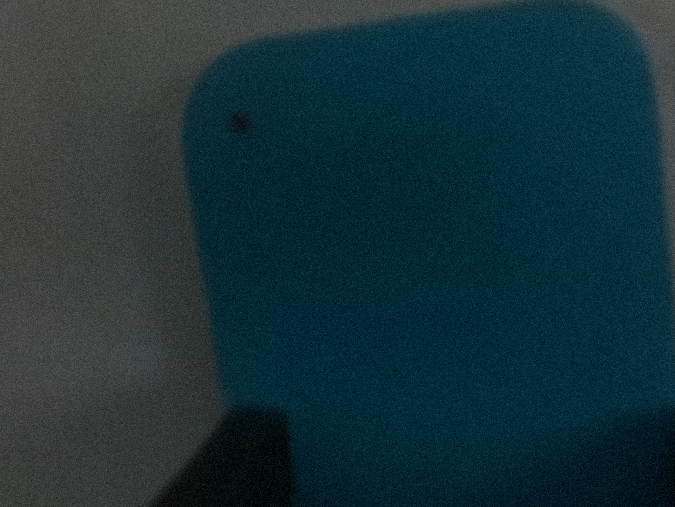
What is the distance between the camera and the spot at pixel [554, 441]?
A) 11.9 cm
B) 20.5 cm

A)

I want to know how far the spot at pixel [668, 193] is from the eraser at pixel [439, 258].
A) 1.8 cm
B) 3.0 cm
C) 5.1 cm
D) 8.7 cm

B)

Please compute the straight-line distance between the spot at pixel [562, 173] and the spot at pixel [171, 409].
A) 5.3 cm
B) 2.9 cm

A)

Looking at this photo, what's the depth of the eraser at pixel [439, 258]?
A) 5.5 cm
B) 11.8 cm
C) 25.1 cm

B)

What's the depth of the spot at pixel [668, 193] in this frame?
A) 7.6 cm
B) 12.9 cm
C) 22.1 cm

B)

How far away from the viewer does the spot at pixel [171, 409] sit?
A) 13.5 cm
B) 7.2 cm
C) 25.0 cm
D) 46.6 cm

A)

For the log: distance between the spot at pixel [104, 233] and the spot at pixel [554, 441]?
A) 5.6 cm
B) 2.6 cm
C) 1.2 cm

A)

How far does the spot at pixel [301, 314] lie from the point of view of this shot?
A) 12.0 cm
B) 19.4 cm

A)

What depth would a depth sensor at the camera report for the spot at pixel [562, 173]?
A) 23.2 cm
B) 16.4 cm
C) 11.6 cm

C)

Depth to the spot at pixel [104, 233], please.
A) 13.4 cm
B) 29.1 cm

A)

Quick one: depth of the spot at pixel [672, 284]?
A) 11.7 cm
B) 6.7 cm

A)

